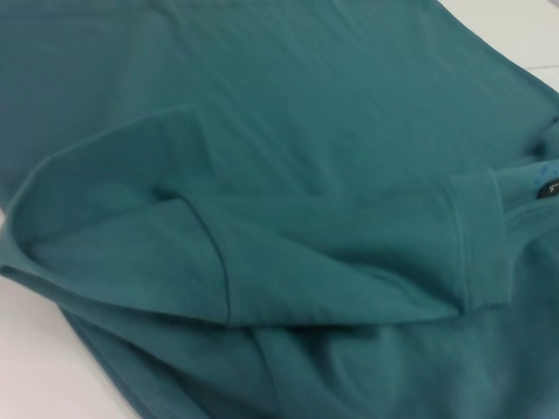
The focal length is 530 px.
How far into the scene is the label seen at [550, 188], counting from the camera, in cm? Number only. 39.1
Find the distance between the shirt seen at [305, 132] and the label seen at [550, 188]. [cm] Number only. 18.7
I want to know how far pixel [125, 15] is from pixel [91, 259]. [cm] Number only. 23.2
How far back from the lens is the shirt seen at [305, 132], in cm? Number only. 35.9
